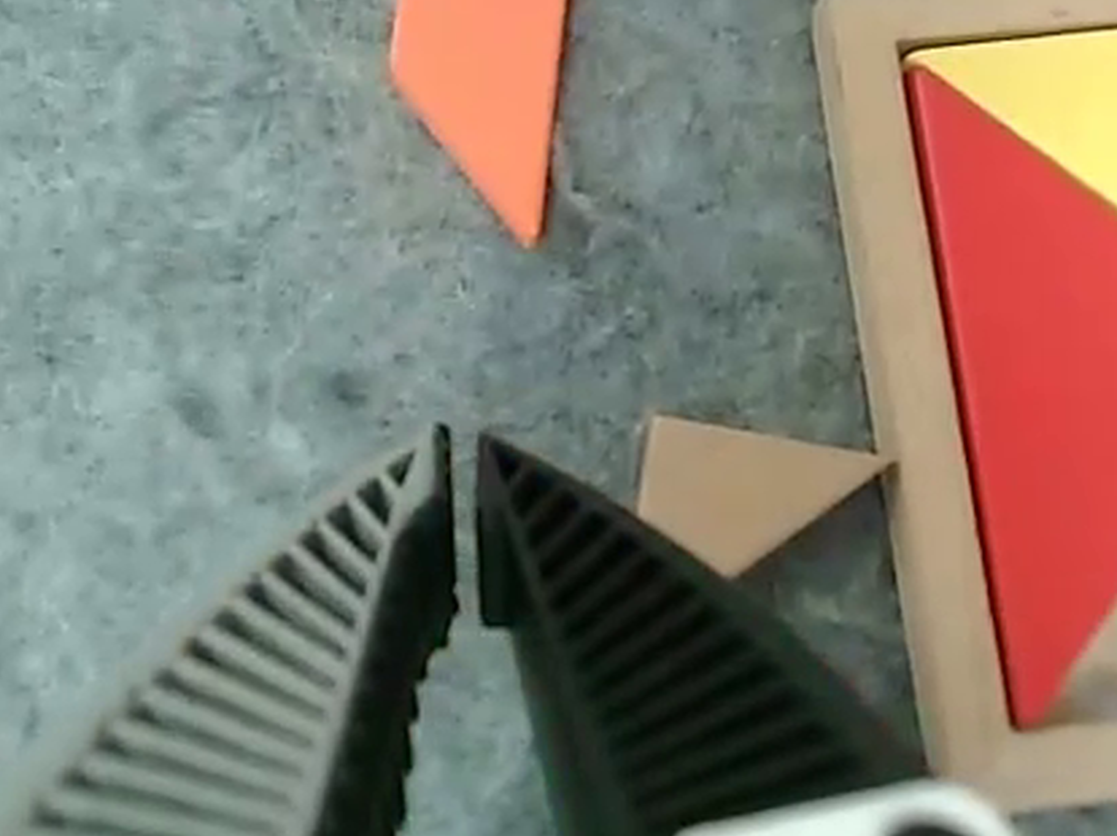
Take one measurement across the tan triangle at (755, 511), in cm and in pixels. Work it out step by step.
True size ~ 1.8 cm
Edges: (745, 568), (769, 438)
Size in pixels = sqrt((769 - 745)**2 + (568 - 438)**2) = 132 px
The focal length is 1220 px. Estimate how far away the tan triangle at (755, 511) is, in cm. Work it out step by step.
Distance = focal length * true size / size in pixels = 1220 * 1.8 / 132 = 16.6 cm
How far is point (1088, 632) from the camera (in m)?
0.169
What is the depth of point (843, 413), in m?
0.179
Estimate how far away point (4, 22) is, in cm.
18.3
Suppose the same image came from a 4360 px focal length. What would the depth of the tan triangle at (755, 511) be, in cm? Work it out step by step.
Distance = focal length * true size / size in pixels = 4360 * 1.8 / 132 = 59.5 cm
